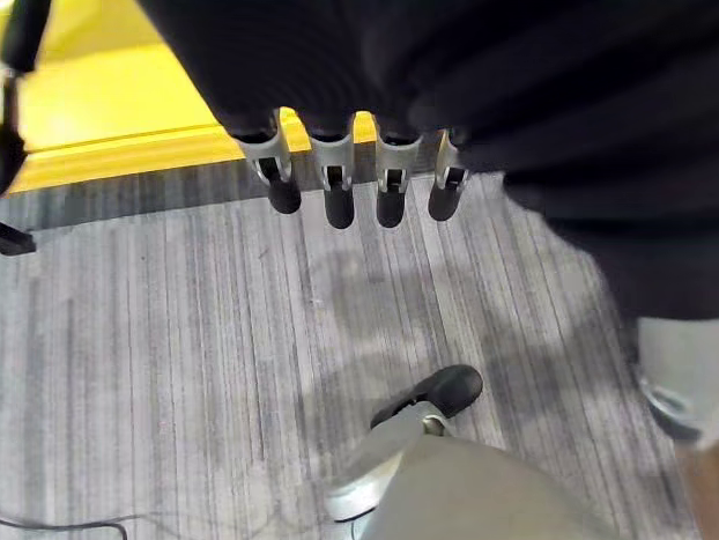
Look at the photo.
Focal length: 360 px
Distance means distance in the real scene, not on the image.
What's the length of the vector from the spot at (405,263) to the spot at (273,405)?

0.280 metres

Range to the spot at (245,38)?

0.067 metres

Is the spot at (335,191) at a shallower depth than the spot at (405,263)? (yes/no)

yes

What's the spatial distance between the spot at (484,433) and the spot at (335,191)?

0.432 metres

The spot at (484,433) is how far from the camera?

0.469 metres

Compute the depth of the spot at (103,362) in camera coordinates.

0.523 metres

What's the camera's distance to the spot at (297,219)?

0.577 metres

